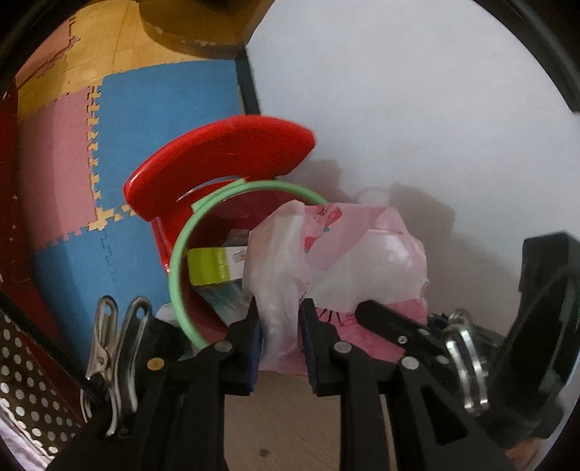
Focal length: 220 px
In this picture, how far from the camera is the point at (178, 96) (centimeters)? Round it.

61

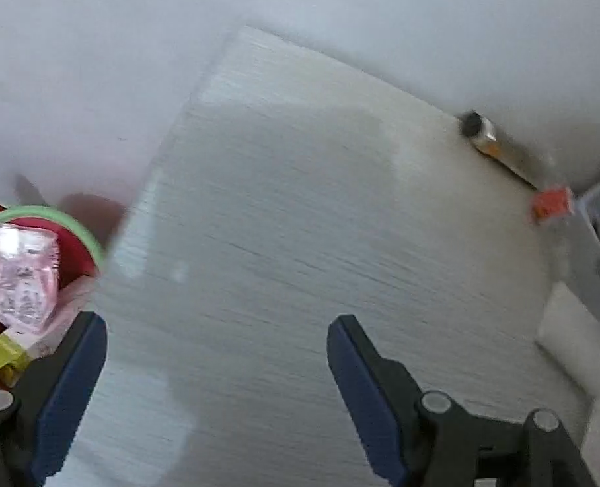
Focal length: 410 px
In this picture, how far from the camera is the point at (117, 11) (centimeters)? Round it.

26

